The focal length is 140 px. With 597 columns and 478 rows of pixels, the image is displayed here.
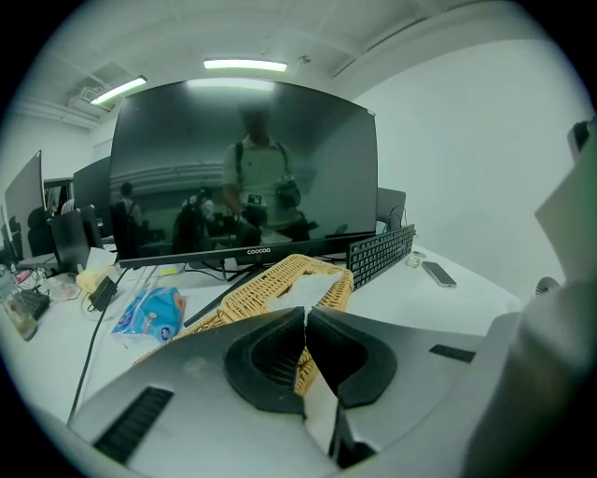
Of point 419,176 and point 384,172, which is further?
point 384,172

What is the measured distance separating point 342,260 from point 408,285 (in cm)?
21.3

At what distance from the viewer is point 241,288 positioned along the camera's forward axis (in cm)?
18.1

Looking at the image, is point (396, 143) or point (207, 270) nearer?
point (207, 270)

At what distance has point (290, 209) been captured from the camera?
26.7 cm

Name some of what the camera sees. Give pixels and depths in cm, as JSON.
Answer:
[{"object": "box", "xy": [265, 286], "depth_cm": 18.9}]

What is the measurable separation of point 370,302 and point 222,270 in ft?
1.092

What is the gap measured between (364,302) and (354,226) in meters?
0.179

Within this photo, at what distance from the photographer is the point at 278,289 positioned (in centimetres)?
18.5

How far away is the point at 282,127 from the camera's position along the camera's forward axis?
22.5 cm

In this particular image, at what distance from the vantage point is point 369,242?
310 mm

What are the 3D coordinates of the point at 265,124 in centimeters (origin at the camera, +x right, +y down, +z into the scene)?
(-6.4, -20.7, 21.3)

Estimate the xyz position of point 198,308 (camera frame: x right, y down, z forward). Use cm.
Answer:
(-21.6, 15.2, 24.1)

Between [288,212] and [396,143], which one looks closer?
[288,212]

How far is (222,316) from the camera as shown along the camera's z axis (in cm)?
14.2

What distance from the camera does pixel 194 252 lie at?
0.220 meters

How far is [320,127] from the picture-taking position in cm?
24.8

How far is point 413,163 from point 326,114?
2.014 ft
